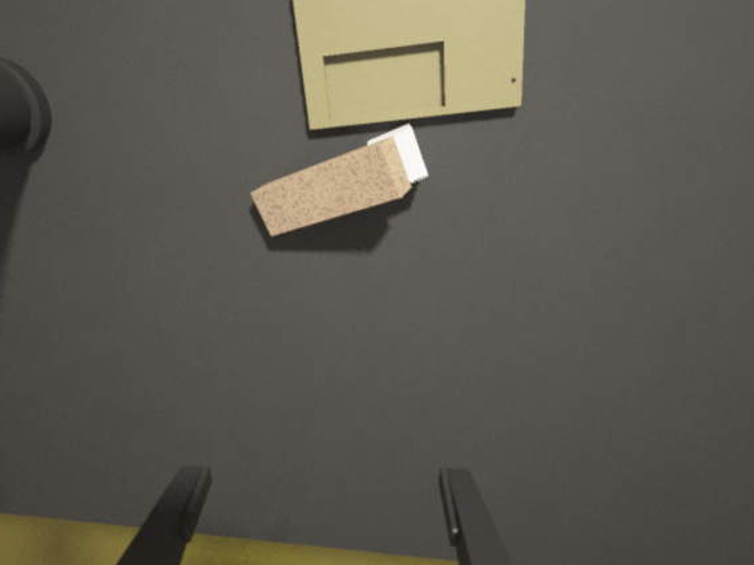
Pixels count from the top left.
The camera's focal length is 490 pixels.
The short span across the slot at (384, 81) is 0.05 metres.
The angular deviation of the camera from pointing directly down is 21°.
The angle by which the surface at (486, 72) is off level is 0°.
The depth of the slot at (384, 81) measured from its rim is 0.01 metres.
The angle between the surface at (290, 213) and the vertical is 67°.
